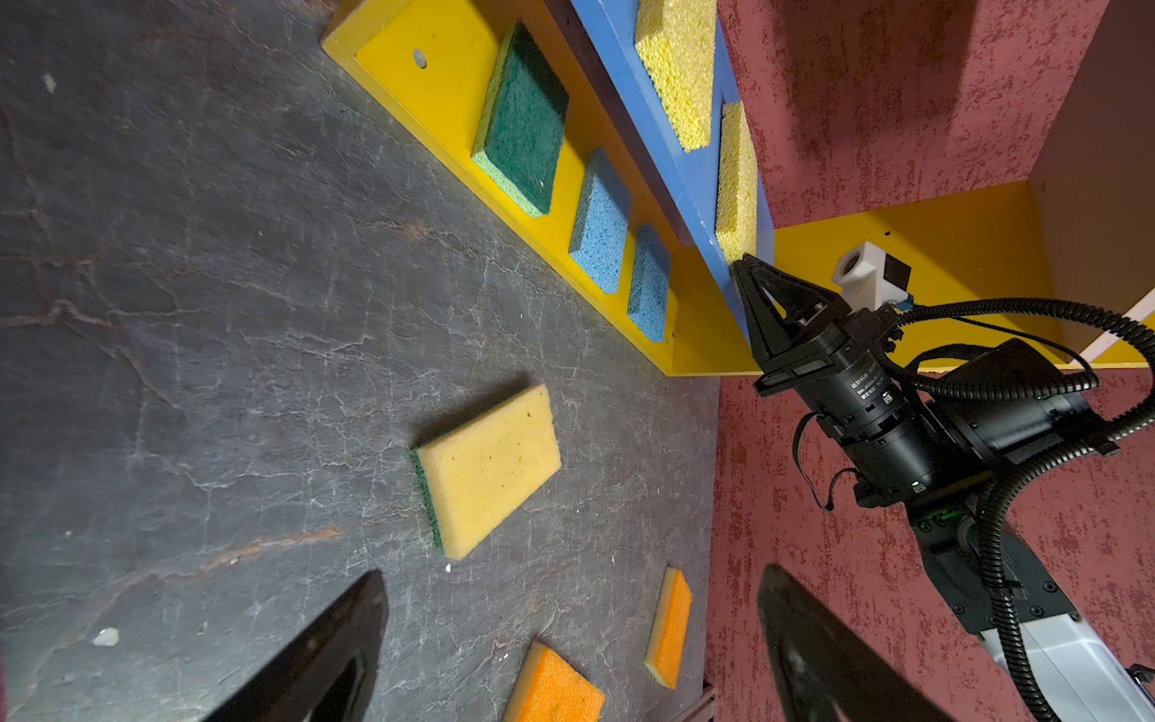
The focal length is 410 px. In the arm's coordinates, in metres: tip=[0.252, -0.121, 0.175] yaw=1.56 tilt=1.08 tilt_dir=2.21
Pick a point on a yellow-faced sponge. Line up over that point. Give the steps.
Yellow-faced sponge: at (736, 227)
Going straight down, the gripper lands at: (261, 500)
Offset right in the picture: about 0.234 m
Offset up in the picture: about 0.163 m
Picture right, in the arm's axes = (cos(yaw), sin(yaw)) = (cos(1.56), sin(1.56)) = (0.011, 1.000)
Picture up, in the arm's axes = (-sin(yaw), cos(yaw)) = (-1.000, 0.011)
Move = offset right * picture right + offset up * picture up = 0.234 * (0.011, 1.000) + 0.163 * (-1.000, 0.011) = (-0.160, 0.236) m
Target = tip + move = (0.252, -0.121) + (-0.160, 0.236) = (0.092, 0.115) m
Distance to move = sqrt((-0.160)^2 + 0.236^2) = 0.285 m
Lined up already (within 0.02 m)? 0.285 >= 0.02, so no
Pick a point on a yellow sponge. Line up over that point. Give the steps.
Yellow sponge: at (668, 64)
Going straight down, the gripper lands at: (261, 500)
Offset right in the picture: about 0.106 m
Offset up in the picture: about 0.200 m
Picture right, in the arm's axes = (cos(yaw), sin(yaw)) = (cos(1.56), sin(1.56)) = (0.011, 1.000)
Picture up, in the arm's axes = (-sin(yaw), cos(yaw)) = (-1.000, 0.011)
Move = offset right * picture right + offset up * picture up = 0.106 * (0.011, 1.000) + 0.200 * (-1.000, 0.011) = (-0.199, 0.108) m
Target = tip + move = (0.252, -0.121) + (-0.199, 0.108) = (0.053, -0.013) m
Distance to move = sqrt((-0.199)^2 + 0.108^2) = 0.226 m
Lined up already (within 0.02 m)? 0.226 >= 0.02, so no
